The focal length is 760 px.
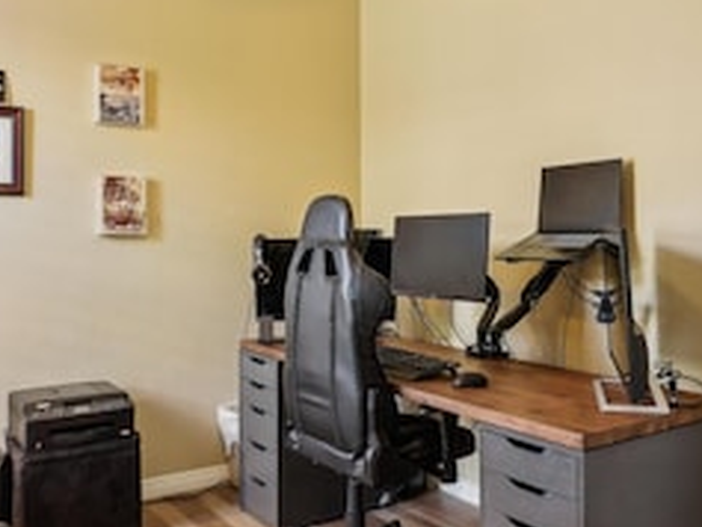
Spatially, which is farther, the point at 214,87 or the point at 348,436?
the point at 214,87

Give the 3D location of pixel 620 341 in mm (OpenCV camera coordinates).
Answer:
(995, 282, 2766)

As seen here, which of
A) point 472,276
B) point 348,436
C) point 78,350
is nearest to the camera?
point 348,436

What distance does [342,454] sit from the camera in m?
2.49

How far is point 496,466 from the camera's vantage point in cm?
213

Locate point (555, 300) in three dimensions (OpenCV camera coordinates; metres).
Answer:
(0.83, 0.14, 3.04)

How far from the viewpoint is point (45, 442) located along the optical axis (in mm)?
3045

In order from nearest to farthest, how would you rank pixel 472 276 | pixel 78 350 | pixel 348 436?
pixel 348 436 < pixel 472 276 < pixel 78 350

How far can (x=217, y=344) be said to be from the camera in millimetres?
3833

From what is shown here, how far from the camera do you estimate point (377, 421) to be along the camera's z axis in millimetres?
2403

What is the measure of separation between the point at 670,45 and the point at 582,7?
17.9 inches

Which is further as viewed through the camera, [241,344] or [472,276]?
[241,344]

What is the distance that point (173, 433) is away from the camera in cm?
373

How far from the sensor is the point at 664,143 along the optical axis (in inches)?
104

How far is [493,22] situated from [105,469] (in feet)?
8.32

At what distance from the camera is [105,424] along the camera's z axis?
125 inches

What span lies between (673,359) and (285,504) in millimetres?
1670

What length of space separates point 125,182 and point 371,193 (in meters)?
1.34

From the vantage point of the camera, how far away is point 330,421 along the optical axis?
8.26 feet

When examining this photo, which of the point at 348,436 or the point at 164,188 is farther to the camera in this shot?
the point at 164,188

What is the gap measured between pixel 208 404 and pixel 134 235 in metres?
0.91

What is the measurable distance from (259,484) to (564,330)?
148 centimetres

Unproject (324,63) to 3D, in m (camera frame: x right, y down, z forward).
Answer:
(-0.14, -1.11, 4.11)
